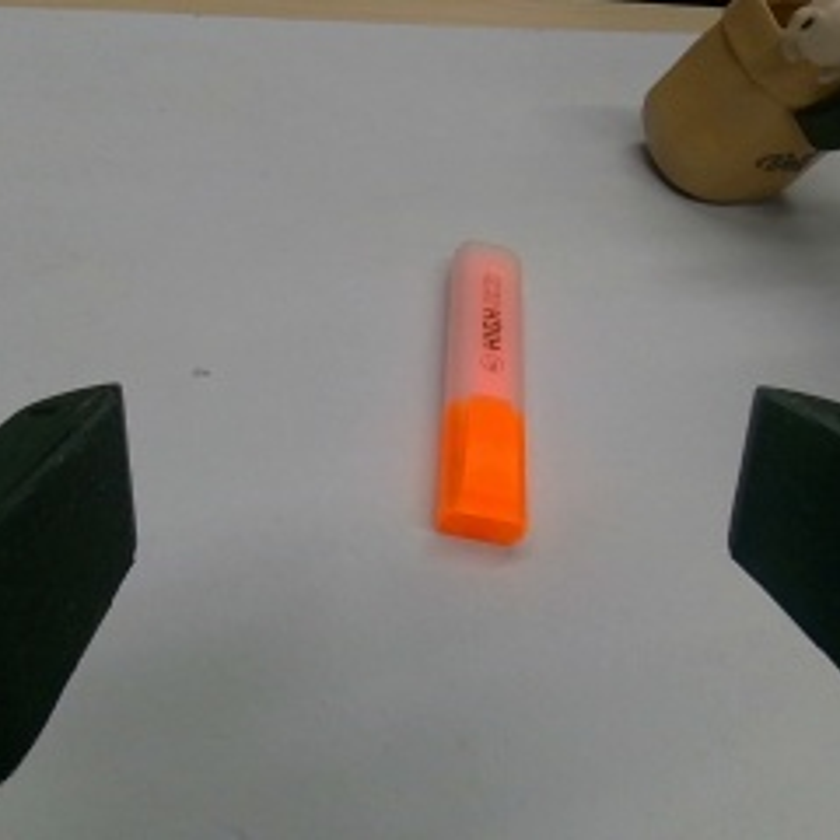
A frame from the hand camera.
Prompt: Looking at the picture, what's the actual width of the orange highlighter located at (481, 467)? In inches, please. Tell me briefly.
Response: The true width of the orange highlighter located at (481, 467) is 0.9 in.

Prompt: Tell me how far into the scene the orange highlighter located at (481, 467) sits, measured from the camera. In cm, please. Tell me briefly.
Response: The z-distance from the camera to the orange highlighter located at (481, 467) is 21.0 cm.

